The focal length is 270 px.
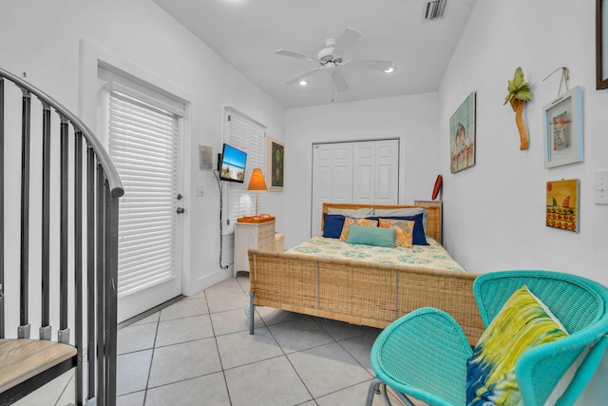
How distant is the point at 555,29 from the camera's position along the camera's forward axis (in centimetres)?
119

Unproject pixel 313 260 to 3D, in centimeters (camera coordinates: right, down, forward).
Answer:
(7, 42, 196)

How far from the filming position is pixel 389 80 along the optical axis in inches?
154

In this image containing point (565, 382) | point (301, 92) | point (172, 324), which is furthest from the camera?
point (301, 92)

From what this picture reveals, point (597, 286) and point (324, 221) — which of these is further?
point (324, 221)

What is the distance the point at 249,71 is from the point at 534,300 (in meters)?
3.84

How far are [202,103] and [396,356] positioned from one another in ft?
9.90

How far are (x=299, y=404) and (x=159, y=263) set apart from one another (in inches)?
74.5

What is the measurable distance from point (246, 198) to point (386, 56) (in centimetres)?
260

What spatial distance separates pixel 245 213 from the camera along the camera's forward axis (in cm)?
393

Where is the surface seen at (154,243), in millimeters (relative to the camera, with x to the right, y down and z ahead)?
(-1429, 390, 2570)

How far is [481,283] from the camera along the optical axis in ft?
3.88

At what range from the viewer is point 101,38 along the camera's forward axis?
1986mm

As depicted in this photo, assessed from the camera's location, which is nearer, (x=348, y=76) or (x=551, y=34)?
(x=551, y=34)

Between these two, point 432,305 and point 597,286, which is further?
point 432,305

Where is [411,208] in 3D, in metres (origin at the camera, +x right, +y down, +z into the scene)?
(1.42, 0.08, 3.55)

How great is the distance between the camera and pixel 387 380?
824 millimetres

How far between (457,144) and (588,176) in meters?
2.07

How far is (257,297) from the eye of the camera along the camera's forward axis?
2.19 meters

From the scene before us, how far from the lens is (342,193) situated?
4957mm

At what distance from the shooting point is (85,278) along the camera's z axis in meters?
1.96

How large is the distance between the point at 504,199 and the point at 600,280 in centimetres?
89

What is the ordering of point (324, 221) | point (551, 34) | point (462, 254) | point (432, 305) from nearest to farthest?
point (551, 34) < point (432, 305) < point (462, 254) < point (324, 221)
